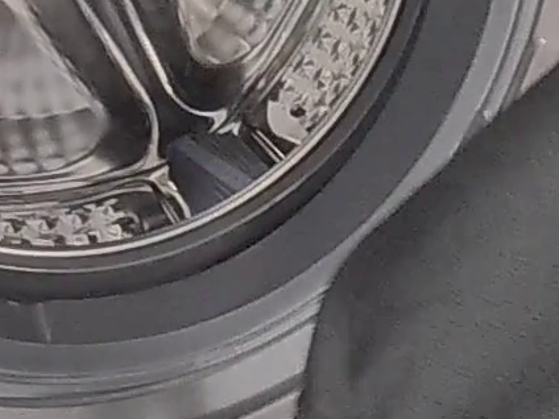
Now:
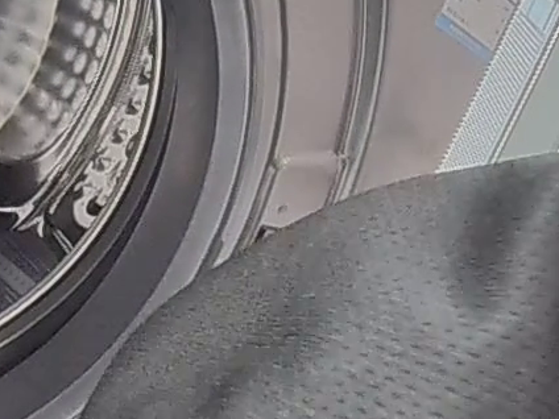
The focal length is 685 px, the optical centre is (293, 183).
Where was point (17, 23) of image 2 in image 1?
out of view
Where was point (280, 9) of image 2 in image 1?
out of view
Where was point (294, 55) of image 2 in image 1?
out of view
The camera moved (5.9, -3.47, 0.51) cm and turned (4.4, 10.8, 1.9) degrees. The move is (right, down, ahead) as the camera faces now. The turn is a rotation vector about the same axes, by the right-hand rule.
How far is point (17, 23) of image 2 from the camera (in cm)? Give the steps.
Match in image 1: out of view, so can't triangulate
Depth: about 51.7 cm
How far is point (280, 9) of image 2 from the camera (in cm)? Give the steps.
Match in image 1: out of view, so can't triangulate
Depth: about 28.8 cm
